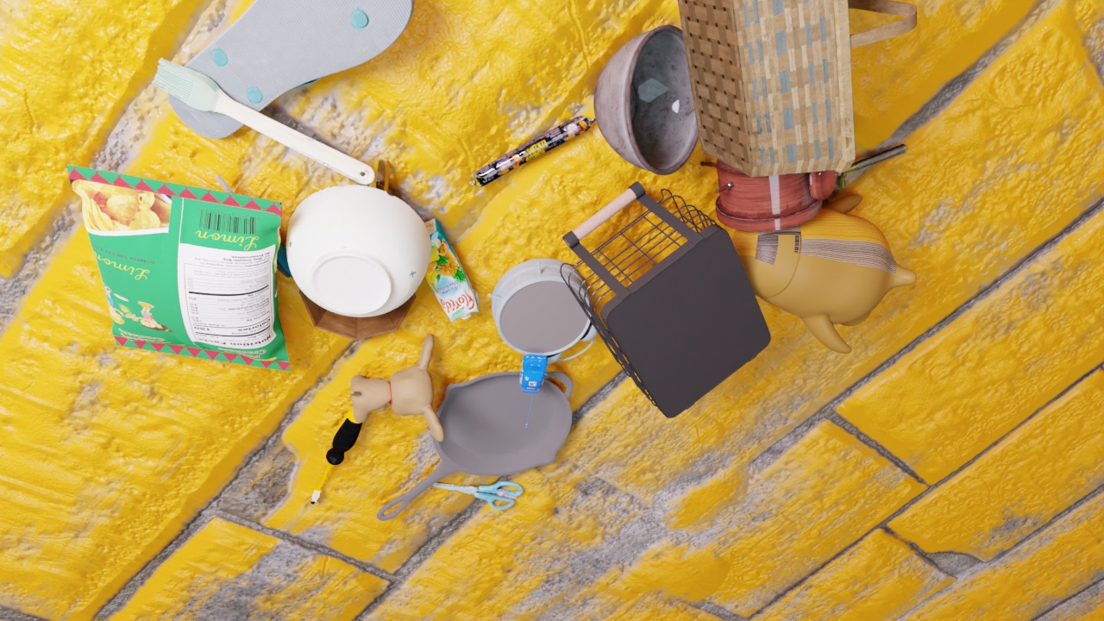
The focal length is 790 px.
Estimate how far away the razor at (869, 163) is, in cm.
95.2
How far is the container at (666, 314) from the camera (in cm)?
92.8
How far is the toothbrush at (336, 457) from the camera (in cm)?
107.0
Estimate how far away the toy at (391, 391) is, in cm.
98.6
